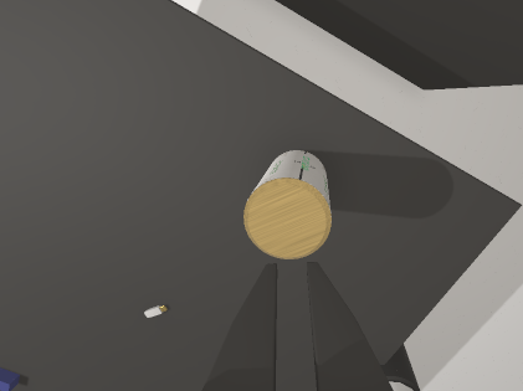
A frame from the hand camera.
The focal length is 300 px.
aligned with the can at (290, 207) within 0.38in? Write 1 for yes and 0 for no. 0
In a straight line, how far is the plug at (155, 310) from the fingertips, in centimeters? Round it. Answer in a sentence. Right now, the plug at (155, 310) is 34cm from the gripper tips.
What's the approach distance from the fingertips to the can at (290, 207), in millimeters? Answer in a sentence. The forward offset of the can at (290, 207) from the gripper's fingertips along the tool axis is 73mm.
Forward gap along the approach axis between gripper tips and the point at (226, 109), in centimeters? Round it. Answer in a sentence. Ignoring sideways offset, the point at (226, 109) is ahead of the fingertips along the gripper's pointing direction by 22cm.
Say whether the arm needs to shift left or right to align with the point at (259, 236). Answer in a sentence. For alignment with the point at (259, 236), the direction of travel is left.
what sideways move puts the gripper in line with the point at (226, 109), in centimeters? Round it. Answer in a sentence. The side-to-side move that centers the gripper on the point at (226, 109) is 6cm to the left.
